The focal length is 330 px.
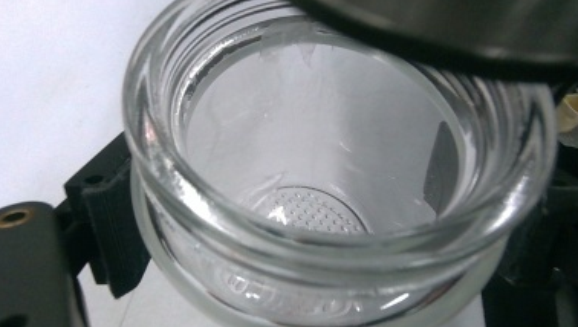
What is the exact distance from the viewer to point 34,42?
0.29 meters

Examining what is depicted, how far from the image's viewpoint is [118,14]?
1.039 ft

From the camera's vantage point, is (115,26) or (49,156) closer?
(49,156)

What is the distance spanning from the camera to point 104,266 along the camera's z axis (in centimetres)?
7.8

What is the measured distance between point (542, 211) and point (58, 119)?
0.958 ft

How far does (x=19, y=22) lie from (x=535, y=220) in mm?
407

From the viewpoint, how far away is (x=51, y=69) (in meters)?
0.28

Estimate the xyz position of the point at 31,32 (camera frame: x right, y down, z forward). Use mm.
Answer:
(-233, -118, 297)

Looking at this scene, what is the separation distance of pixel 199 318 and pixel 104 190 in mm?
136

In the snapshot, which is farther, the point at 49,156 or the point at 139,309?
the point at 49,156

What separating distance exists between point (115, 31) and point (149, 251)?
0.29m

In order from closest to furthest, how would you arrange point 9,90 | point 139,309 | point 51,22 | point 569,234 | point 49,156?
point 569,234, point 139,309, point 49,156, point 9,90, point 51,22

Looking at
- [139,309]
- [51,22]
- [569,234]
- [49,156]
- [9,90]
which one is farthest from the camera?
[51,22]

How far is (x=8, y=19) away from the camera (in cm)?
30.4

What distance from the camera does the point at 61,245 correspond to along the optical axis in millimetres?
63

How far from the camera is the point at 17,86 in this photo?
0.26 m

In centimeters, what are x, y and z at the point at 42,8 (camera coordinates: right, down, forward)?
(-23.7, -14.9, 31.6)

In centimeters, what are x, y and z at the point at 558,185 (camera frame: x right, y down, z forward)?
(5.8, 0.5, 7.1)

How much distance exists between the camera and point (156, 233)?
0.08 metres

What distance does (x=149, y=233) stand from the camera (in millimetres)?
80

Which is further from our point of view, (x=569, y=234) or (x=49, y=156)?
(x=49, y=156)

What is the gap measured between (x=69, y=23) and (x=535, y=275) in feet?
1.25
